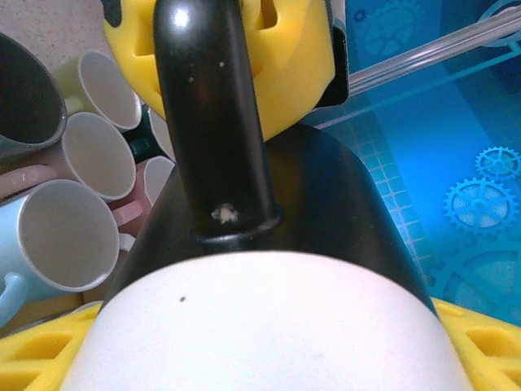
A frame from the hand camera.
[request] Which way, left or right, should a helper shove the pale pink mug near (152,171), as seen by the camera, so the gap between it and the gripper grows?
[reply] Left.
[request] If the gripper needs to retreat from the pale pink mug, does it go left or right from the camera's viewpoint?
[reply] Right.
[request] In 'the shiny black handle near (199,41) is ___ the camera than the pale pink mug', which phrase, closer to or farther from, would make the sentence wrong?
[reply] Farther from.
